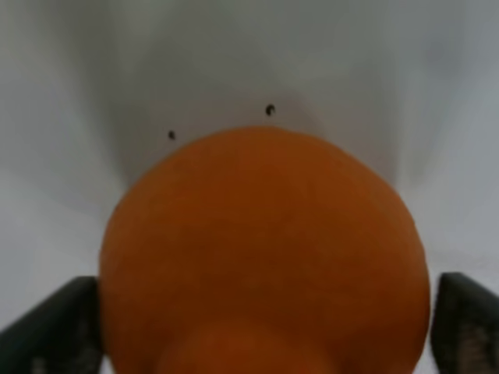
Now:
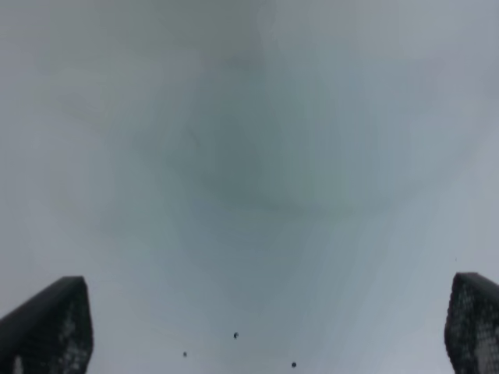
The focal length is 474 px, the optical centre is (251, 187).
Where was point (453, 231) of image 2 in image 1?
out of view
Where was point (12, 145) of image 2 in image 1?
out of view
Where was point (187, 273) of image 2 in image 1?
out of view
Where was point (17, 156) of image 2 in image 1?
out of view
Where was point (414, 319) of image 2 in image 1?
out of view
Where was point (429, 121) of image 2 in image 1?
out of view
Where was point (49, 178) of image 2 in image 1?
out of view
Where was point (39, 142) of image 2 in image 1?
out of view
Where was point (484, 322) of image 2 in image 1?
on the gripper
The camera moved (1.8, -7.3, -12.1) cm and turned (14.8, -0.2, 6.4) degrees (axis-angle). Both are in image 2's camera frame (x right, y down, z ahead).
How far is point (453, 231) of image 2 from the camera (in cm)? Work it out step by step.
Same point in image 1: out of view, so can't triangulate
Estimated depth ≈ 24.2 cm
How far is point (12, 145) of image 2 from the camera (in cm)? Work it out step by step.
Same point in image 1: out of view, so can't triangulate
Estimated depth ≈ 24.3 cm
